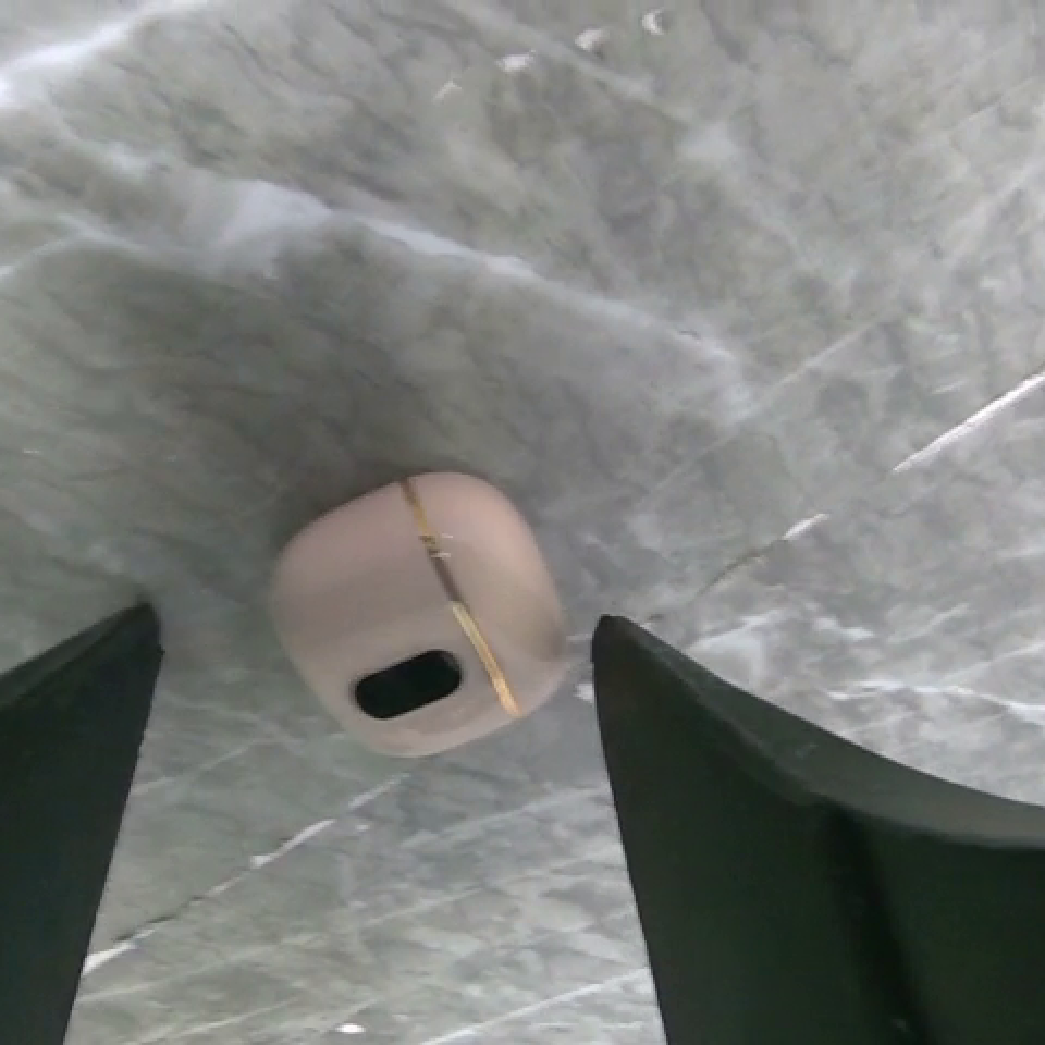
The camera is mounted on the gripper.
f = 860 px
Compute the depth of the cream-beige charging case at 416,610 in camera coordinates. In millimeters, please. 130 mm.
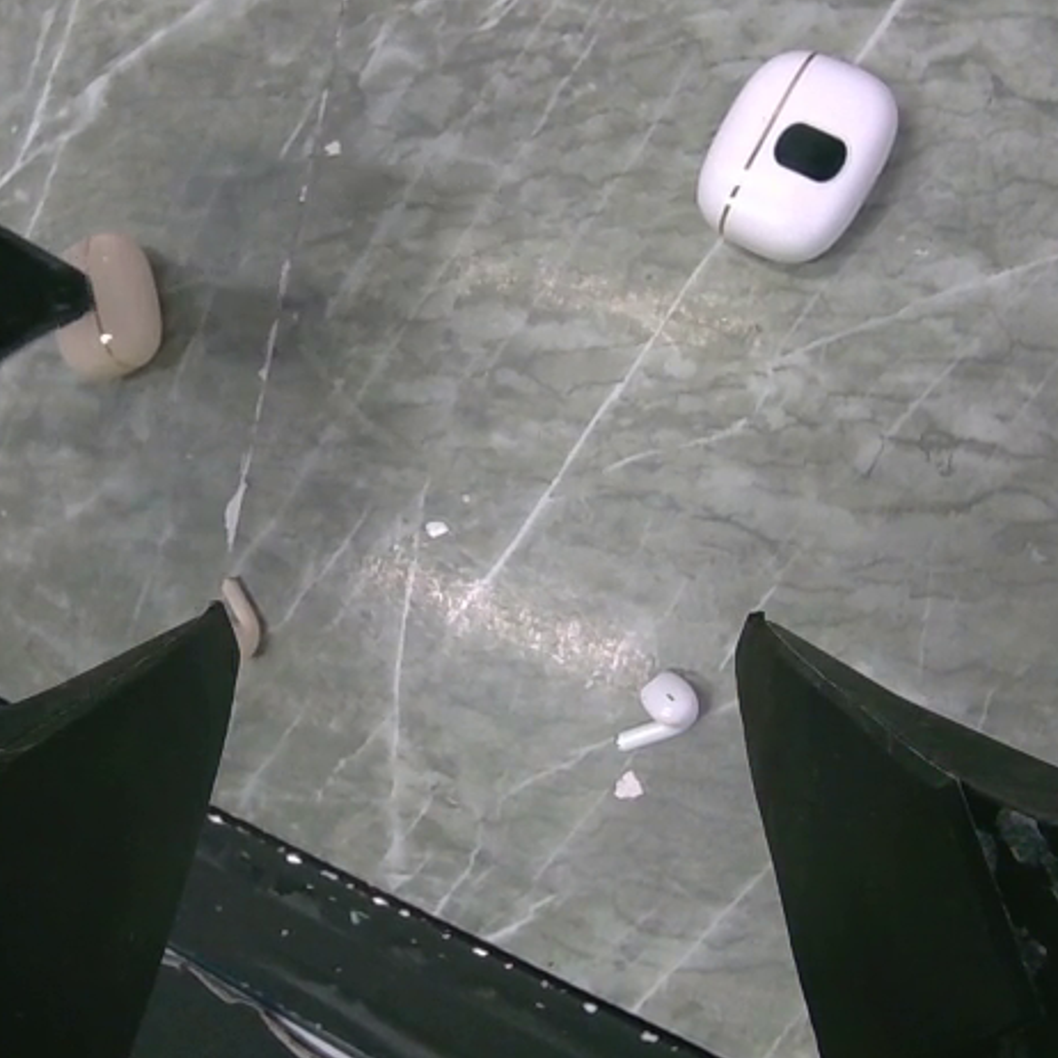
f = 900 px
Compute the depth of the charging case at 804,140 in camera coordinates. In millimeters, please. 239 mm.
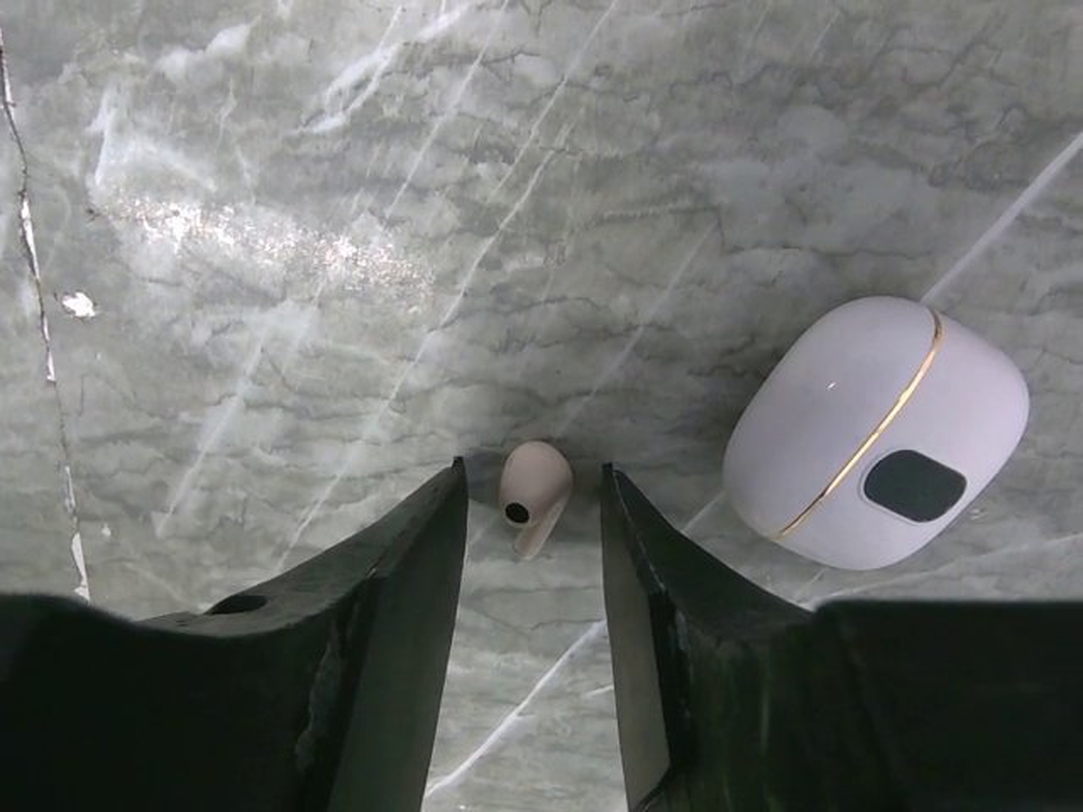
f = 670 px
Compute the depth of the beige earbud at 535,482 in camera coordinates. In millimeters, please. 140 mm.
